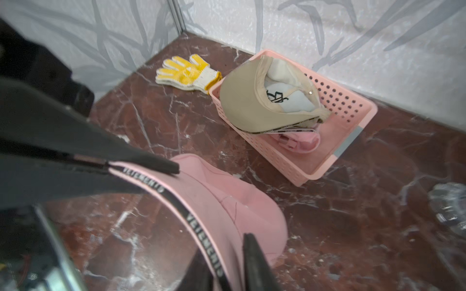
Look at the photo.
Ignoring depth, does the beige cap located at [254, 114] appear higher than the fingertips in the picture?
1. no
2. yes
2. yes
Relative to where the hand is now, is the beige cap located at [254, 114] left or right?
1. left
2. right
2. right
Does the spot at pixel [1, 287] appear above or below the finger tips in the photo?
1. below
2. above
1. below
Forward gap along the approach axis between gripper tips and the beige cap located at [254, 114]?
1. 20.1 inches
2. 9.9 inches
2. 9.9 inches
